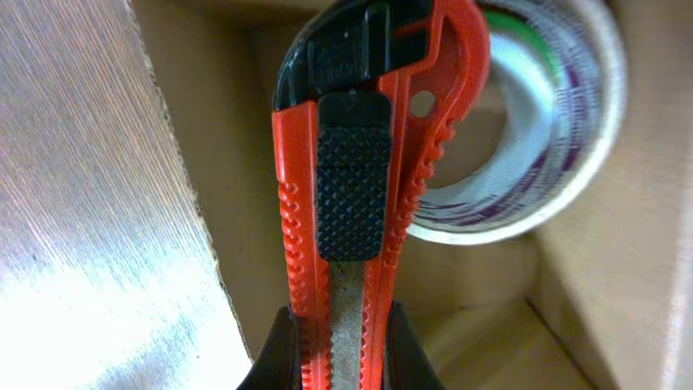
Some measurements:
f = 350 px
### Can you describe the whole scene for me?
A red and black utility knife is held in the dark jaws of a gripper above an open cardboard box. A roll of pale tape lies inside the box. To the left of the box is a grayish surface with a bright glare on it.

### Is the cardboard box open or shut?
Open

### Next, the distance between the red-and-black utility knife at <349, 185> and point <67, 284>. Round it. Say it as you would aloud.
Twenty-six centimetres.

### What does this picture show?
It shows a gripper holding a red and black utility knife over a cardboard box with a roll of tape in it.

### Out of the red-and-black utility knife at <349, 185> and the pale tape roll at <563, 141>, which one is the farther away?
The pale tape roll.

